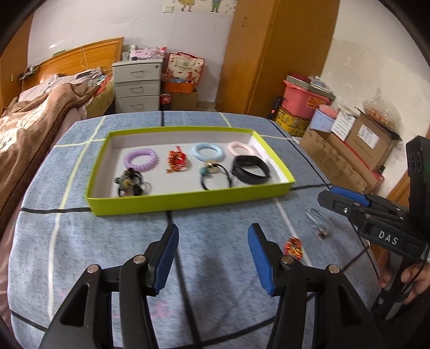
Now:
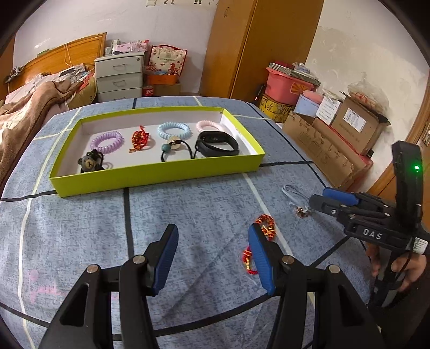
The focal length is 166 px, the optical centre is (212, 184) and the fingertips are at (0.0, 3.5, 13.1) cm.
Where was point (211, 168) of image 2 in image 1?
[248, 195]
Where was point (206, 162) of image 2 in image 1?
[246, 190]
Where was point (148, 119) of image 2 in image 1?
[181, 138]
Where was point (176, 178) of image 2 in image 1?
[216, 203]
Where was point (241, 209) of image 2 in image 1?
[274, 232]
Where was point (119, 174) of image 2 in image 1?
[165, 200]
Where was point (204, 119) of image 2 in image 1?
[235, 140]
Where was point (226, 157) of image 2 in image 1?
[262, 185]
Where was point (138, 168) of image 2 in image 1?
[183, 195]
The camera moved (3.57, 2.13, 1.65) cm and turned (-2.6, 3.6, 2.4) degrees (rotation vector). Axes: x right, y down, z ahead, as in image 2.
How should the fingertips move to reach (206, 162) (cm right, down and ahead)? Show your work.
Match in image 1: (246, 190)
Lens distortion: small
Without the rotation = (246, 190) rotated by (2.6, -3.6, -2.4) degrees = (235, 181)
Disparity in x = 235 - 206 = 29 px
Pixels from centre = 235 - 212 = 23 px
Depth = (focal length · move right - pixels from centre · move ahead) / disparity = (166 · 3.57 - 23 · 1.65) / 29 = (592.62 - 37.95) / 29 = 554.67 / 29 = 19.1 cm
Right of the camera = (x - centre x) · depth / focal length = (206 - 212) · 19.1 / 166 = -0.7 cm
Down from the camera = (y - centre y) · depth / focal length = (162 - 184) · 19.1 / 166 = -2.5 cm
Offset = (right, down, depth) - fingertips = (-0.7, -2.5, 19.1) - (0.0, 3.5, 13.1) = (-0.7, -6.0, 6.0) cm
Would the fingertips close on that exact spot? no
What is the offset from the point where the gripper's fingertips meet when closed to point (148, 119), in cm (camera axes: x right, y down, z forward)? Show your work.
Match in image 1: (181, 138)
Lens distortion: too large to triangulate
Estimated depth ≈ 25.9 cm
Right of the camera ≈ -11.2 cm
Down from the camera ≈ -11.4 cm
Offset = (right, down, depth) - fingertips = (-11.2, -11.4, 25.9) - (0.0, 3.5, 13.1) = (-11.2, -14.9, 12.8) cm
Would the fingertips close on that exact spot? no
